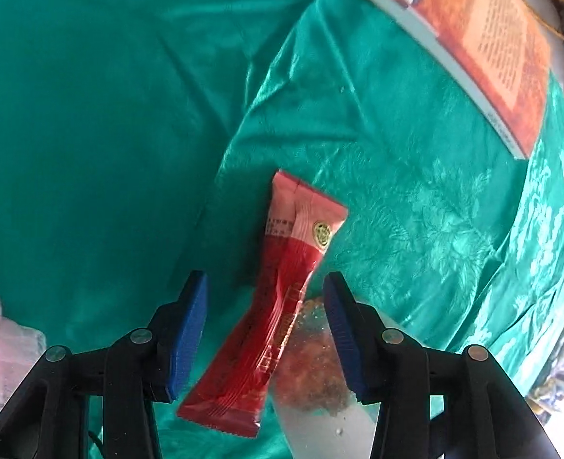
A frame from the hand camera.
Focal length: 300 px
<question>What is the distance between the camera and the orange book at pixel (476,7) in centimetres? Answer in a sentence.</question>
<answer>In this image, the depth of the orange book at pixel (476,7) is roughly 13.1 cm.</answer>
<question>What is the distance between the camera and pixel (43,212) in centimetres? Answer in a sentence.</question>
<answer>In this image, the depth of pixel (43,212) is roughly 10.9 cm.</answer>
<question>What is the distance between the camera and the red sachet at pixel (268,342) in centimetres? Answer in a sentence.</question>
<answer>In this image, the depth of the red sachet at pixel (268,342) is roughly 12.1 cm.</answer>
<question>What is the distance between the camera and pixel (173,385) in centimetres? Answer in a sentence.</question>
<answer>In this image, the depth of pixel (173,385) is roughly 6.7 cm.</answer>
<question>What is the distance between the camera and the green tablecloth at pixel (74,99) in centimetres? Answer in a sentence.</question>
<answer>In this image, the depth of the green tablecloth at pixel (74,99) is roughly 10.5 cm.</answer>
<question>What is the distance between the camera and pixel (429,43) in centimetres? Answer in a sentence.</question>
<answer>In this image, the depth of pixel (429,43) is roughly 14.1 cm.</answer>
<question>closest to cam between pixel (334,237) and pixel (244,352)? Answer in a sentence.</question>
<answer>For pixel (334,237) versus pixel (244,352), closer to the camera is pixel (244,352).</answer>
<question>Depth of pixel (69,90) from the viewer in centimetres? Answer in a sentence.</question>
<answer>Measured from the camera, pixel (69,90) is 10.3 cm away.</answer>
